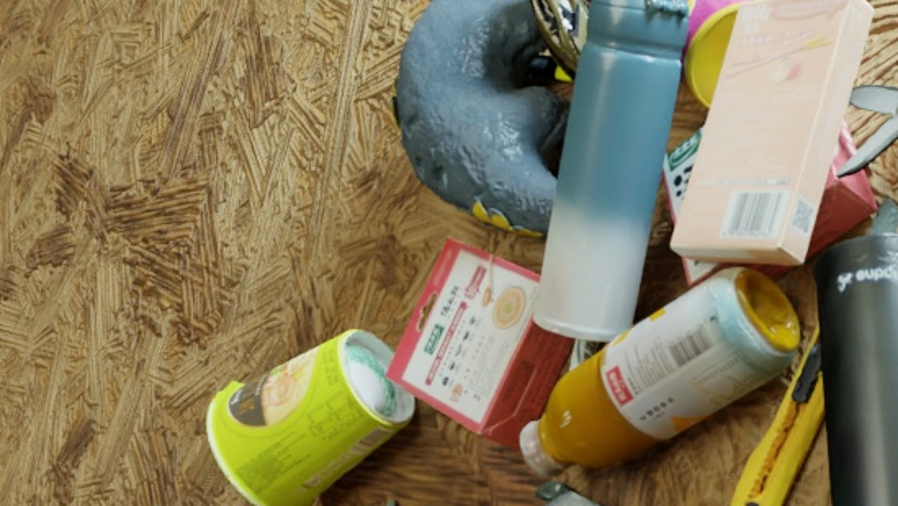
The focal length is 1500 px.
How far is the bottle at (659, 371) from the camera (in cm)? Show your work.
Opposite edges: (527, 463), (788, 298)
Actual span ≈ 18.3 cm
Span in pixels = √((788 - 527)² + (463 - 298)²) = 309 px
Depth = focal length × actual span / span in pixels = 1500 × 18.3 / 309 = 88.8 cm
